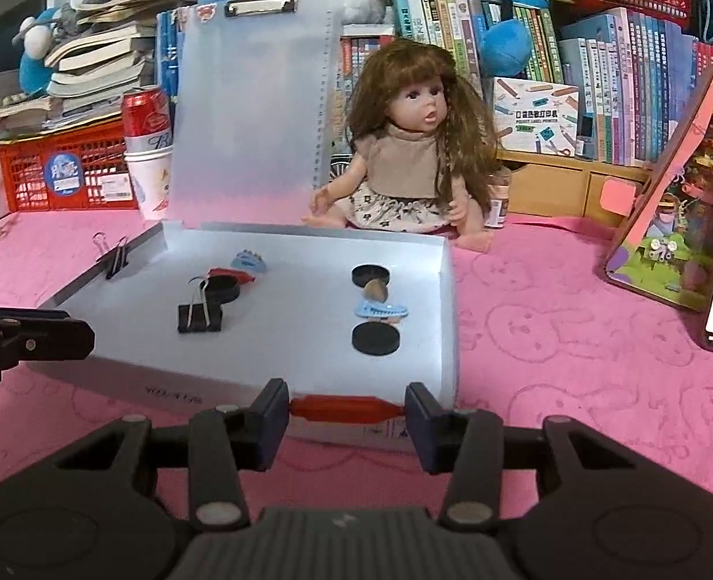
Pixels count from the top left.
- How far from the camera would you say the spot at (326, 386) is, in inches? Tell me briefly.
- That's 10.2 inches.
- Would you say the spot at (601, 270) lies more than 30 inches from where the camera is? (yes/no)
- no
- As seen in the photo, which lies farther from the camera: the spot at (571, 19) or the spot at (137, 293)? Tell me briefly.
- The spot at (571, 19) is the more distant one.
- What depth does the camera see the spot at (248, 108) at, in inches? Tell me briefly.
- Its depth is about 19.9 inches.
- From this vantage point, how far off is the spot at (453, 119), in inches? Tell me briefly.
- Estimated at 17.7 inches.
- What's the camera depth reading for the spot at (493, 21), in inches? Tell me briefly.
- It's roughly 19.5 inches from the lens.
